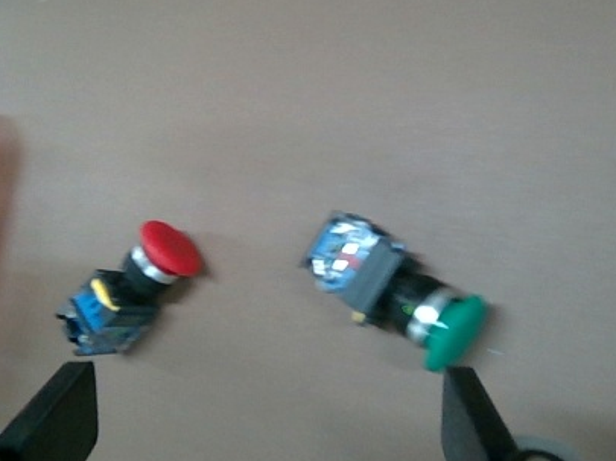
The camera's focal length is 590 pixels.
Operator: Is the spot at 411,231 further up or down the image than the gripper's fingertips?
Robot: Up
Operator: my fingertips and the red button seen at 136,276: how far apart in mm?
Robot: Approximately 173 millimeters
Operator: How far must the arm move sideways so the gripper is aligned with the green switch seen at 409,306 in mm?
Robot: Right: 52 millimeters
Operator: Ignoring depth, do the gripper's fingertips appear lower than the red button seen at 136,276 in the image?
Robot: Yes
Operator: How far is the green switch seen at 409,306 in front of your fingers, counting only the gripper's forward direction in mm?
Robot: Approximately 86 millimeters
